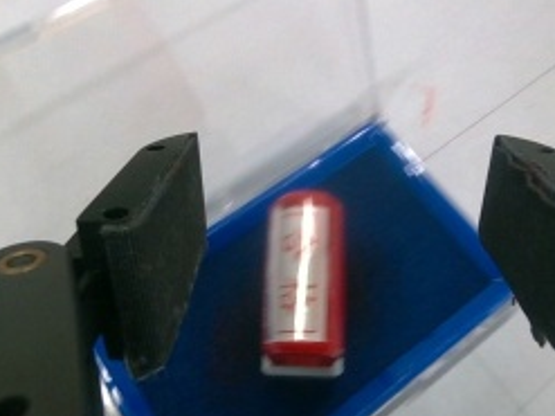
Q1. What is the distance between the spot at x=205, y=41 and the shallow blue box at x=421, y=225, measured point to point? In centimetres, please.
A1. 12.9 centimetres

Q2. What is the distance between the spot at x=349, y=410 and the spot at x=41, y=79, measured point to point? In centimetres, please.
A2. 18.7 centimetres

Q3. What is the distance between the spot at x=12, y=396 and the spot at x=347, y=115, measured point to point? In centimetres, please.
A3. 17.5 centimetres

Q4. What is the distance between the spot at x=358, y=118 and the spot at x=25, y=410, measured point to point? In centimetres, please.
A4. 17.6 centimetres

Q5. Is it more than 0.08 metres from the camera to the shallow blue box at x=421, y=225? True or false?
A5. true

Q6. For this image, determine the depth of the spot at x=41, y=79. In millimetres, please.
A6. 221 millimetres

